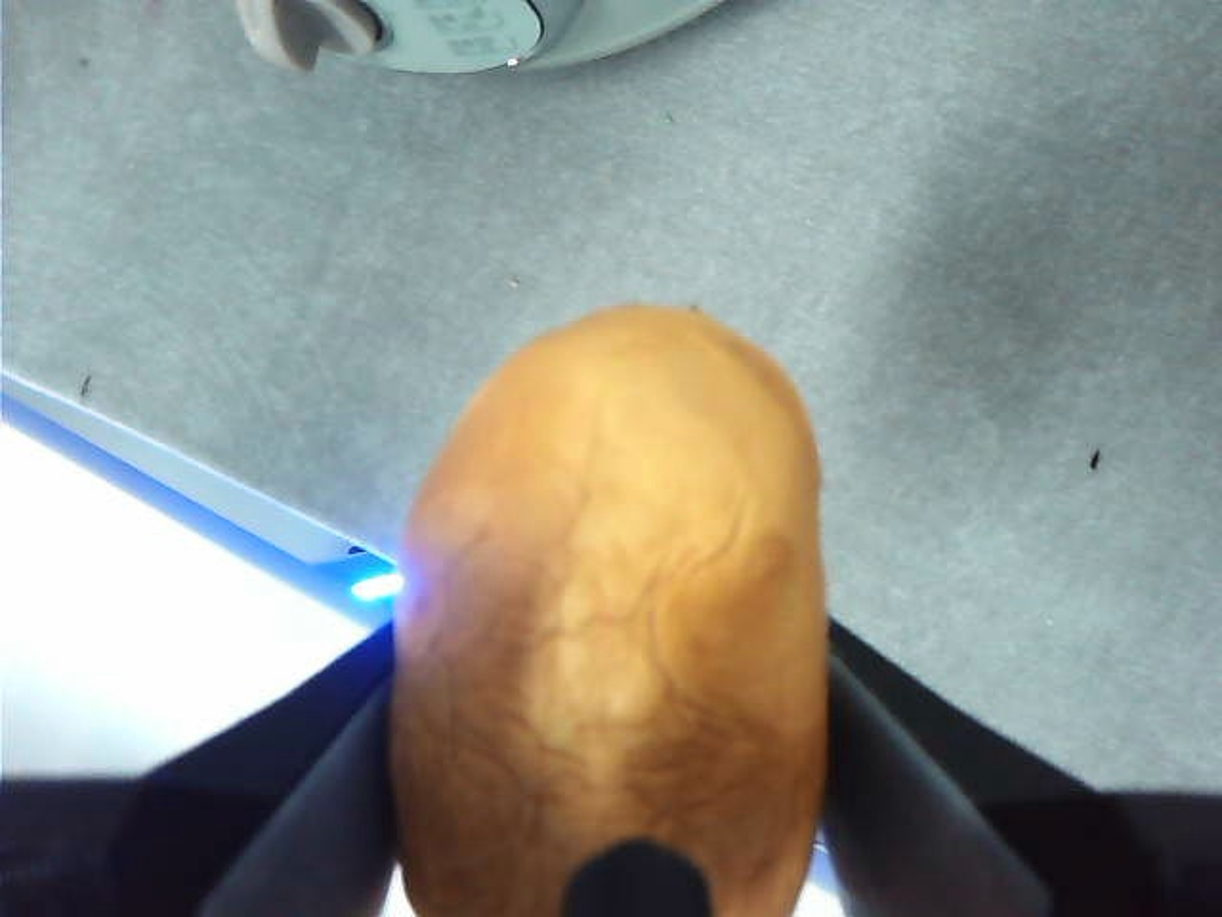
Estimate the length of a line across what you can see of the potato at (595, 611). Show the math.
Actual size ≈ 4.9 cm
Edges: (400, 611), (825, 611)
Apparent size = 825 − 400 = 425 px
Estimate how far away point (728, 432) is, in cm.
9.3
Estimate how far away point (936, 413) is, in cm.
26.6
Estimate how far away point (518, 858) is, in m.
0.084
